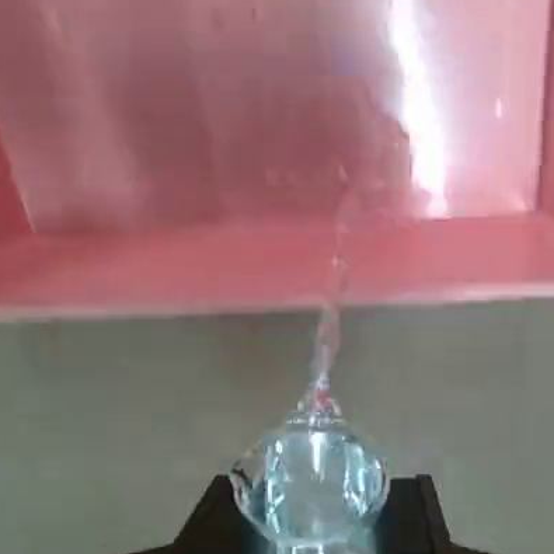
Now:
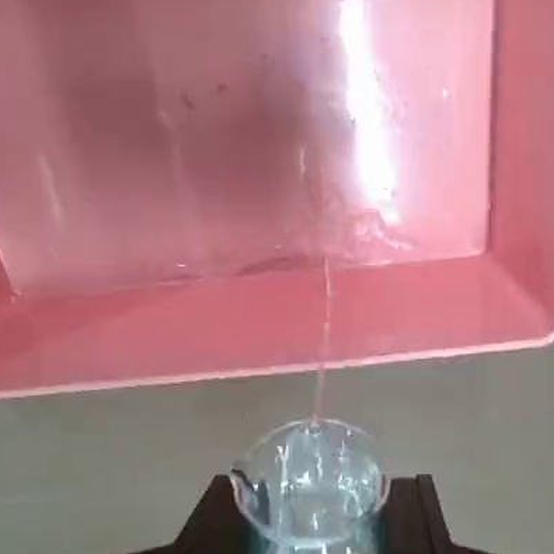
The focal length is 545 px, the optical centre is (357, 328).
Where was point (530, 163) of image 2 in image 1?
out of view
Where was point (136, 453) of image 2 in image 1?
[147, 416]
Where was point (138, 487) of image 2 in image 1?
[146, 454]
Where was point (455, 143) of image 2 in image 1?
[505, 81]
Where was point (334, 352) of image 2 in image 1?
[358, 287]
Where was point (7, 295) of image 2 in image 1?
[23, 229]
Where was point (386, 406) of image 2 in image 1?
[415, 380]
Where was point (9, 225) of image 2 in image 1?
[29, 154]
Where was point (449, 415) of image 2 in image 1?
[484, 397]
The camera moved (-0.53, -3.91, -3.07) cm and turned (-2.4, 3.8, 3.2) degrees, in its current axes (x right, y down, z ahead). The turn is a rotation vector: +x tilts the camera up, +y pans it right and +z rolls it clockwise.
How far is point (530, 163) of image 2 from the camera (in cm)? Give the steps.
Same point in image 1: out of view, so can't triangulate
Estimated depth ≈ 26.9 cm
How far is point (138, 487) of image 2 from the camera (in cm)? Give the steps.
Same point in image 1: (146, 454)
Lens distortion: small
With the camera's turn undone = (146, 454) rotated by (2.4, -3.8, -3.2) degrees = (112, 446)
Shift in y = 446 - 487 = -41 px
Pixels from centre = 446 - 328 = 118 px
Depth = (focal length × move down - pixels from centre × move ahead) / shift = (545 × (-3.91) - 118 × (-3.07)) / (-41) = (-2130.95 - (-362.26)) / (-41) = -1768.69 / (-41) = 43.1 cm
